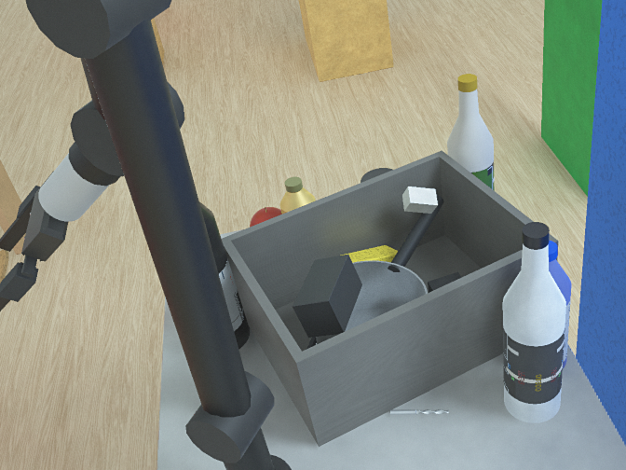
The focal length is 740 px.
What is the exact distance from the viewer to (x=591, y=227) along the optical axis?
1.525 m

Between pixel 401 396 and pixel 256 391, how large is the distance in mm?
268

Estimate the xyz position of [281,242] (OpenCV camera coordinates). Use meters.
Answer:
(-0.049, 0.013, 1.170)

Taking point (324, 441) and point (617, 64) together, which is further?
point (617, 64)

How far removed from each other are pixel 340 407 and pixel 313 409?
0.041 m

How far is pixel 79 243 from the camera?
272.4 centimetres

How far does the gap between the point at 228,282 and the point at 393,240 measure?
312 mm

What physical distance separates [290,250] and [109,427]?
1088mm

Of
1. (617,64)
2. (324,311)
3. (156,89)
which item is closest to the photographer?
(156,89)

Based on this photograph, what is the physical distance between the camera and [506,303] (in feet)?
2.918

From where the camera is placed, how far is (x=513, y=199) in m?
2.500

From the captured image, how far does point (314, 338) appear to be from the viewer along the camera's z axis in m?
1.151

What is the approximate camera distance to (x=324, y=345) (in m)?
0.920

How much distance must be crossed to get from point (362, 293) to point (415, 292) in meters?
0.093

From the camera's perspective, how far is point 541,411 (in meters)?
0.960

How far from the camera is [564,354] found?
1023 mm

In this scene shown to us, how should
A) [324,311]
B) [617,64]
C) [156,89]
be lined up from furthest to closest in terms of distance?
[617,64] → [324,311] → [156,89]

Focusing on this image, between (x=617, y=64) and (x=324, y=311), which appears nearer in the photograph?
(x=324, y=311)

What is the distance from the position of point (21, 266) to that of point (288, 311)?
51.3 centimetres

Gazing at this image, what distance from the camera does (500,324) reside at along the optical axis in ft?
3.415

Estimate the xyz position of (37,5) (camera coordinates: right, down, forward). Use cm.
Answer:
(-19.2, -16.0, 52.5)

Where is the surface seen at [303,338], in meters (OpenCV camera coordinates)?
(-0.015, 0.165, 1.171)
